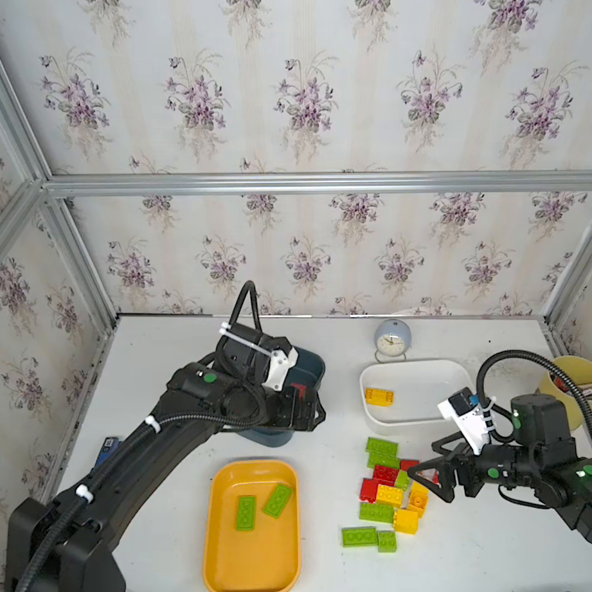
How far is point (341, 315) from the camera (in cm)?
127.9
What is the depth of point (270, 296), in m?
1.243
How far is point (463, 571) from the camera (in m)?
0.844
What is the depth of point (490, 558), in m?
0.847
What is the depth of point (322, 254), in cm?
117.2
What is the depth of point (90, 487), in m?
0.448
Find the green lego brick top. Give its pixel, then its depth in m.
(378, 452), 0.980 m
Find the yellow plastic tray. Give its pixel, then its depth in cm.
(253, 511), 90.8 cm
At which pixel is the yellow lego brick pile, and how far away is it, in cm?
(405, 521), 86.5 cm
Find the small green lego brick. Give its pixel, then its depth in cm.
(388, 540), 85.2 cm
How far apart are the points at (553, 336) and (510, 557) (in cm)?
67.5
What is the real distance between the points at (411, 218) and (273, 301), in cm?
41.0
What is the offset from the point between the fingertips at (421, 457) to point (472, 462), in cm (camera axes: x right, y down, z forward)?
5.5, -1.1, -8.8
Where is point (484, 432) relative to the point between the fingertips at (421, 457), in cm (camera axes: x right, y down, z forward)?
7.6, -5.2, -7.6
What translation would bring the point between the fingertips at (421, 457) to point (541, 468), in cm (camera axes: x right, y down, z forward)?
12.0, -1.8, -15.9
